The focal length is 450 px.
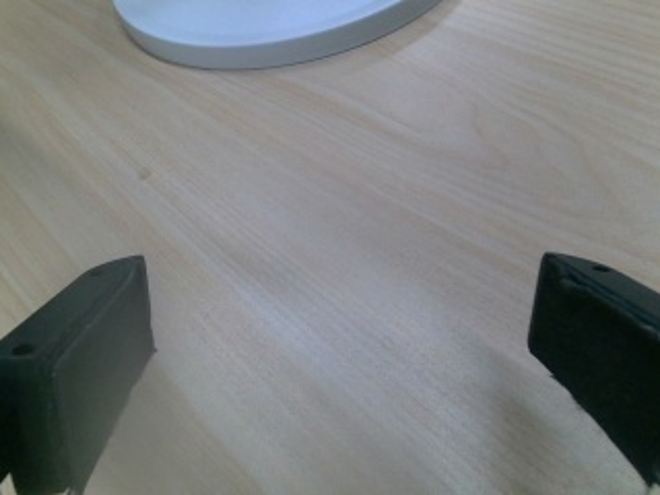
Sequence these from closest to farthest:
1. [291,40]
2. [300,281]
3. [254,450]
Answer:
[254,450]
[300,281]
[291,40]

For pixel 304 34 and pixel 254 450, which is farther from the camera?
pixel 304 34

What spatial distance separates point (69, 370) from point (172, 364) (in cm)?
7.6

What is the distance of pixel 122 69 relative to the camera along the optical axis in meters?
0.22

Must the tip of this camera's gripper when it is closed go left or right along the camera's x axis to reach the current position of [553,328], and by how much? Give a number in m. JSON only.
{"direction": "right", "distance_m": 0.038}

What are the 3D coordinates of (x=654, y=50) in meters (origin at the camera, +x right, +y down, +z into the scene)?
(0.120, -0.073, 0.174)

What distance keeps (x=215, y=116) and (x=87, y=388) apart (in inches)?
5.82

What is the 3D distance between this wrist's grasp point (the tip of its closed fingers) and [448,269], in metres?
0.04

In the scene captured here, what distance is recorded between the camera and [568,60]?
0.18m

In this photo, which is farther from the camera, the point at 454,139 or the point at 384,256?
the point at 454,139

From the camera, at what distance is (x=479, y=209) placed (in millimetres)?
148

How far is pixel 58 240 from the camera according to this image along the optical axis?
16.7cm

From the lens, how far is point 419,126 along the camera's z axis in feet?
0.56

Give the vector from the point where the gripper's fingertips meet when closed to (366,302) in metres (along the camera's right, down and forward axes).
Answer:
(0.009, 0.010, 0.023)

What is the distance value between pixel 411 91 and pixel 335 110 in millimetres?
31

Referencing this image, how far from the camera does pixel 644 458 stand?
0.214 ft

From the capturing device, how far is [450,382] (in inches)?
4.75

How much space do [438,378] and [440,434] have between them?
1.4 centimetres

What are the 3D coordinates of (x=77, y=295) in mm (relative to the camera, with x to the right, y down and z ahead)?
(-44, 8, 75)

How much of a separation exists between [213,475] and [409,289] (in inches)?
2.95

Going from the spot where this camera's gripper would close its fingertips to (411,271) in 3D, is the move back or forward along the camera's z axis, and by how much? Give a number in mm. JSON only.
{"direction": "forward", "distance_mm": 27}

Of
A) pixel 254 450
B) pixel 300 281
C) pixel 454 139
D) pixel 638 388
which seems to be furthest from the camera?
pixel 454 139

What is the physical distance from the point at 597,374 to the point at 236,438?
3.47 inches

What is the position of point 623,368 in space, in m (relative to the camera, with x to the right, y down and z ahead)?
(0.042, 0.017, 0.067)

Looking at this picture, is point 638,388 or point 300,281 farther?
point 300,281

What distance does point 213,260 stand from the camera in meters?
0.15

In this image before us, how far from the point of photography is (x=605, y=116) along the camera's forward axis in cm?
16.1
